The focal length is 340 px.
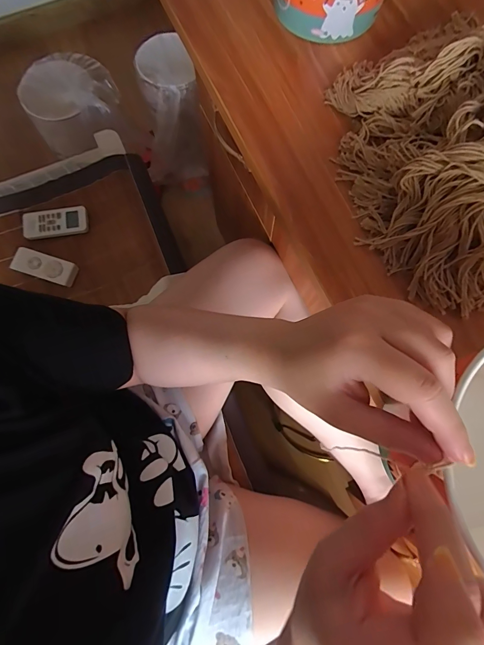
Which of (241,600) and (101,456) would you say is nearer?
(101,456)

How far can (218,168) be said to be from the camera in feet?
3.11

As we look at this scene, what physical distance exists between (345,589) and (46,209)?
2.529 feet

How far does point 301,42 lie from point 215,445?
1.975 feet

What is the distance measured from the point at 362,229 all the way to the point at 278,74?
0.677 feet

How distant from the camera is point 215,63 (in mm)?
375

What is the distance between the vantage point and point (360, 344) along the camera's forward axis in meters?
0.18

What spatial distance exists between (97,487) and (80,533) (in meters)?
0.04

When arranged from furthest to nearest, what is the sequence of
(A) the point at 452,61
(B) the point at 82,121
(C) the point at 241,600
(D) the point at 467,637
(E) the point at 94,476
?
(B) the point at 82,121
(C) the point at 241,600
(A) the point at 452,61
(E) the point at 94,476
(D) the point at 467,637

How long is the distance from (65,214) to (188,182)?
42.0cm

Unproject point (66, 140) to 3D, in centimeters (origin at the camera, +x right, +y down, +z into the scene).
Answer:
(-40.0, -41.6, 77.3)

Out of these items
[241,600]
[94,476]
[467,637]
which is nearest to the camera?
[467,637]

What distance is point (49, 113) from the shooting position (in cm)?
71.8

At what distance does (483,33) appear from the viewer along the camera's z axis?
33.0 cm

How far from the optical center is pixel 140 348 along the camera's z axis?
0.36 m

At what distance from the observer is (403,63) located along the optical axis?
14.05 inches

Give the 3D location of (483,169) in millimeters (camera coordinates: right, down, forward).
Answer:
(199, -126, 280)

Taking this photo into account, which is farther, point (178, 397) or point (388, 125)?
point (178, 397)

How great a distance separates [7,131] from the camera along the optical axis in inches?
47.06

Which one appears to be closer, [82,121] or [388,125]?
[388,125]

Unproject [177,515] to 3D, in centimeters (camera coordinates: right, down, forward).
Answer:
(-7.9, 23.9, 41.9)

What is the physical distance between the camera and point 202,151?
89.6 cm

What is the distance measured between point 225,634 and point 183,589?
0.09 m
